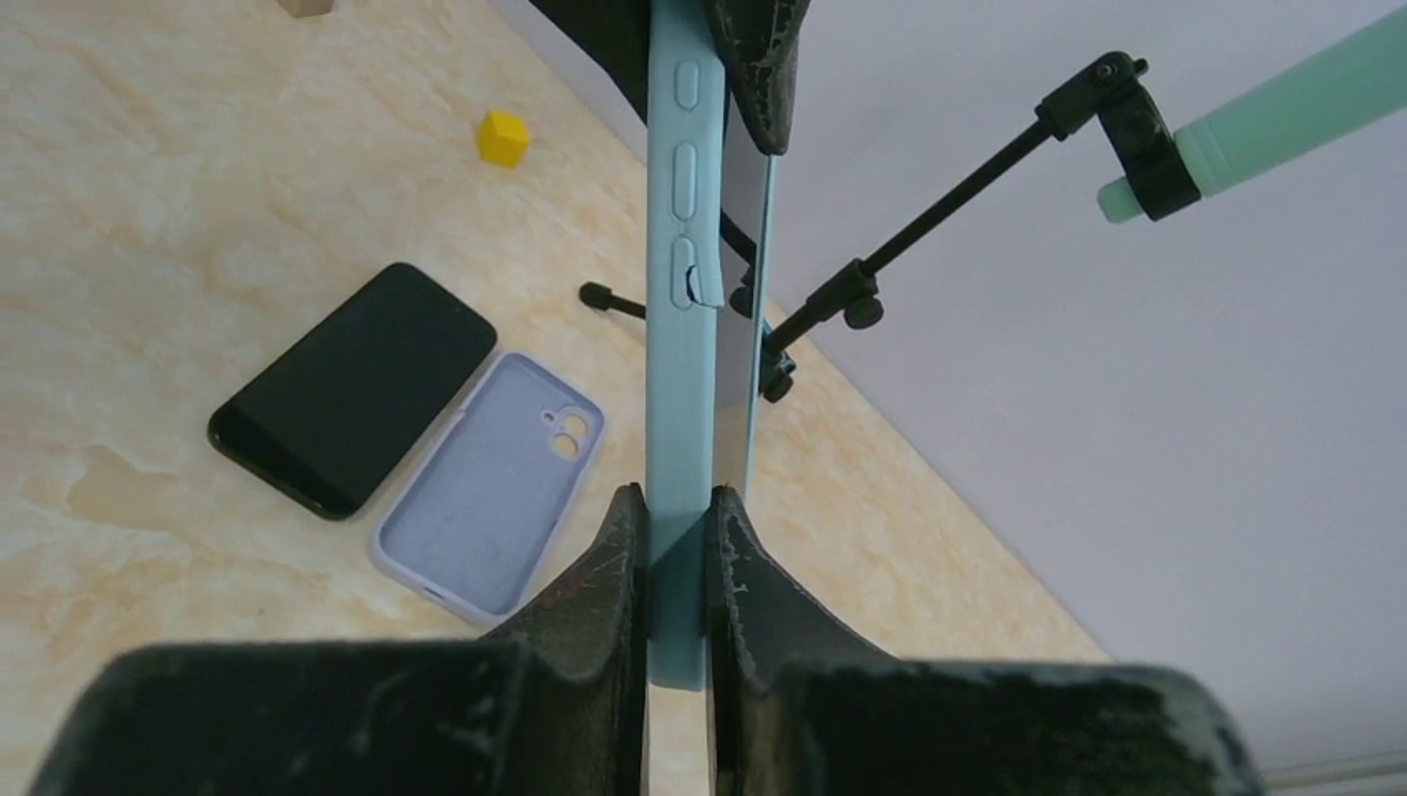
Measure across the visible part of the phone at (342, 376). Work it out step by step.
Actual size ≈ 7.1 cm
Edges: (299, 340), (416, 438)
Size in the image = sqrt((416 - 299)^2 + (438 - 340)^2) = 153 px
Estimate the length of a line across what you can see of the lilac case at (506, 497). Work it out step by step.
Actual size ≈ 7.5 cm
Edges: (434, 449), (557, 531)
Size in the image = sqrt((557 - 434)^2 + (531 - 449)^2) = 148 px
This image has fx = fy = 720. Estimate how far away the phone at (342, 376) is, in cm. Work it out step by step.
Distance from the camera = focal length * actual size / size in the image = 720 * 7.1 / 153 = 33.4 cm
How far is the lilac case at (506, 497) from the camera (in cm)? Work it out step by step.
Distance from the camera = focal length * actual size / size in the image = 720 * 7.5 / 148 = 36.5 cm
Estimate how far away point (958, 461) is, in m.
0.655
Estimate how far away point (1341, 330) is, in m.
0.480
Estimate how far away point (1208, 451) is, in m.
0.559
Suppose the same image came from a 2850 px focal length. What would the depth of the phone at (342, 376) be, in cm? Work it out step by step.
Distance from the camera = focal length * actual size / size in the image = 2850 * 7.1 / 153 = 132.3 cm
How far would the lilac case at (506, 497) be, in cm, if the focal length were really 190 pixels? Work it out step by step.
Distance from the camera = focal length * actual size / size in the image = 190 * 7.5 / 148 = 9.6 cm
